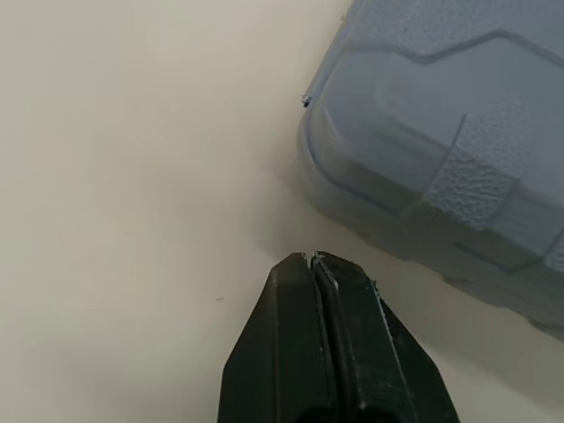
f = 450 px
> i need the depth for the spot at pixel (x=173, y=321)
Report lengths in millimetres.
104
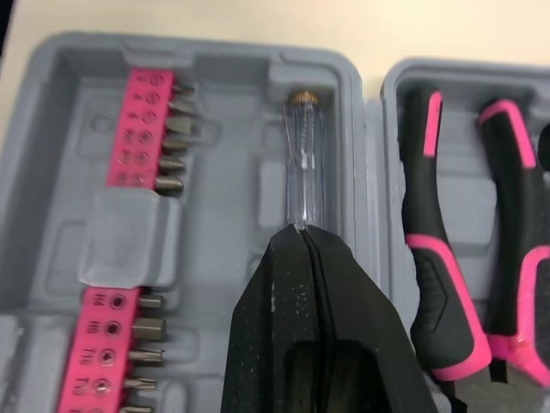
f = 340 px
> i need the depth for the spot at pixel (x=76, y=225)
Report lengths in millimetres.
119
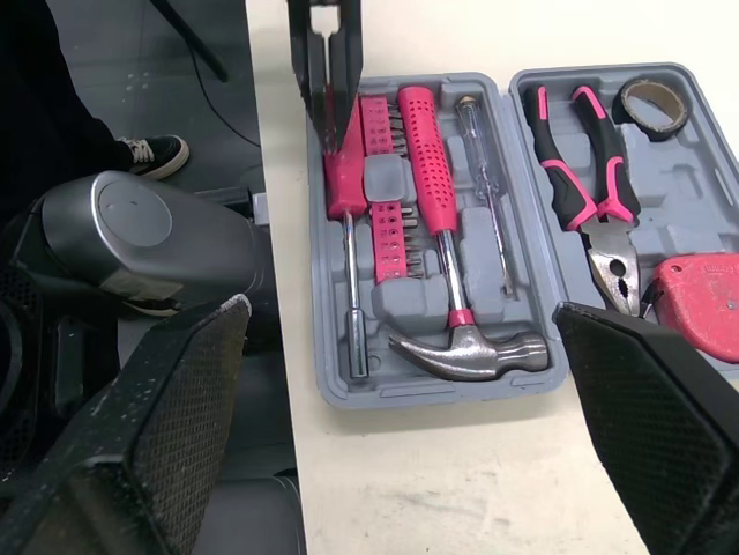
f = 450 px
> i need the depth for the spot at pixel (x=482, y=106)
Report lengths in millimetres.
280
